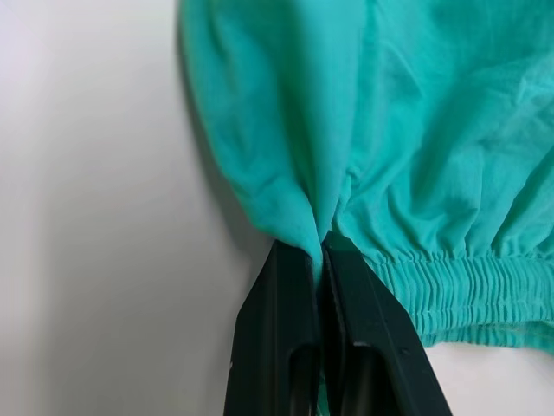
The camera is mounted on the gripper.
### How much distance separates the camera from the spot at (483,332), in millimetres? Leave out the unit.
112

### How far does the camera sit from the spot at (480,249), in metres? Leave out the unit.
0.110

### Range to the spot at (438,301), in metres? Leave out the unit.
0.099

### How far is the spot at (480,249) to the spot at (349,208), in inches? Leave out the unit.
1.9

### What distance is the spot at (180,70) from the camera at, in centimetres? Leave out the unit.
8.5

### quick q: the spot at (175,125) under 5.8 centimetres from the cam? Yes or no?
No

